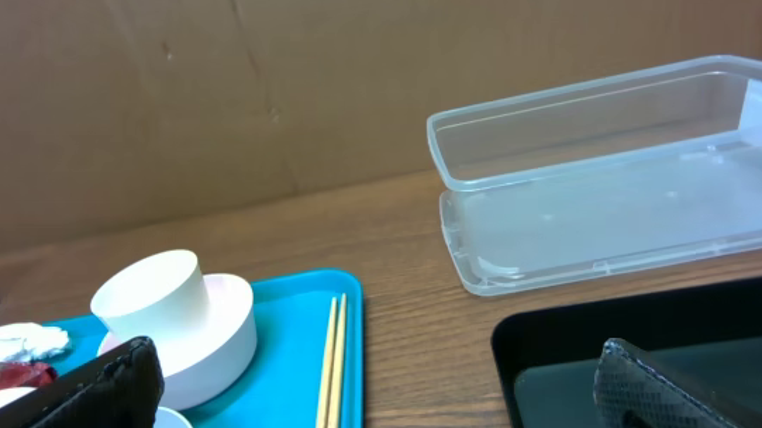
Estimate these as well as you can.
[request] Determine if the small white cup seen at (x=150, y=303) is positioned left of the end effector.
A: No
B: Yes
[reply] B
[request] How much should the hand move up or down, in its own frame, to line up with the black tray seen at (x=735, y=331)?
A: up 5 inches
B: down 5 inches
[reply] B
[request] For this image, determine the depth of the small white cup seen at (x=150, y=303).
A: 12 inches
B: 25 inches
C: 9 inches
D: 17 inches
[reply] A
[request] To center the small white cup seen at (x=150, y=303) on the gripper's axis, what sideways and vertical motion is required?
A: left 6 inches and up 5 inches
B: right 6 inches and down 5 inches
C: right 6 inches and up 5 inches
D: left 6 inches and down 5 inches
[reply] D
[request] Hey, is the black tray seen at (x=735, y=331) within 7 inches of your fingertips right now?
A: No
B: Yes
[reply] A
